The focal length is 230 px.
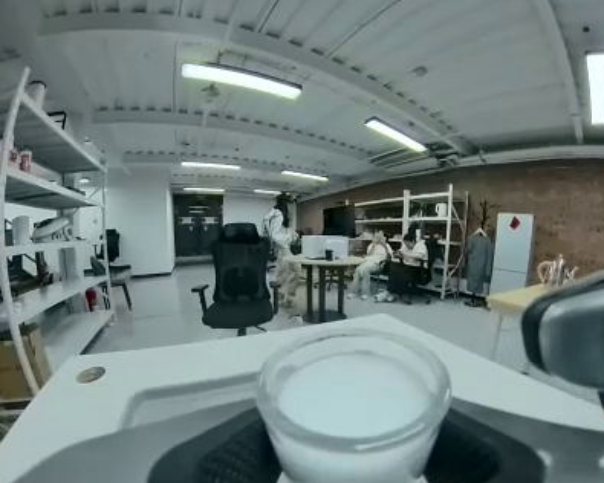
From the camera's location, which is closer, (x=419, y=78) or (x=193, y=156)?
(x=419, y=78)

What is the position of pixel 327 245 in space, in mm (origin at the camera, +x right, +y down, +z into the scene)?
(204, 28, 1844)

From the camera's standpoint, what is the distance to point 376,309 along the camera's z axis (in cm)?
229.6

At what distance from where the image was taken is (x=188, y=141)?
3489mm

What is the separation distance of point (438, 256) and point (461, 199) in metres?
0.922

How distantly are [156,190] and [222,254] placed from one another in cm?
393.6

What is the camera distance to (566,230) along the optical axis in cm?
156.0

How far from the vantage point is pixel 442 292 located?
251.4cm

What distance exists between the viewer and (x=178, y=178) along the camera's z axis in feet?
16.026

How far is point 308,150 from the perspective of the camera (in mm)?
3847

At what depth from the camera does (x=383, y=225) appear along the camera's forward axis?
3999 mm

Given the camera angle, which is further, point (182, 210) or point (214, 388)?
point (182, 210)

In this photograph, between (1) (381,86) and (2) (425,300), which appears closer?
(1) (381,86)

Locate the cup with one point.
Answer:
(350, 425)

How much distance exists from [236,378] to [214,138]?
3843mm

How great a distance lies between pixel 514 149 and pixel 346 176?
120.76 inches

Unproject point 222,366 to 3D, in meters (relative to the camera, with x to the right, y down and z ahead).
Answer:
(-0.107, 0.153, 0.267)

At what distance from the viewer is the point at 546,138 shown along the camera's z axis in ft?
5.717
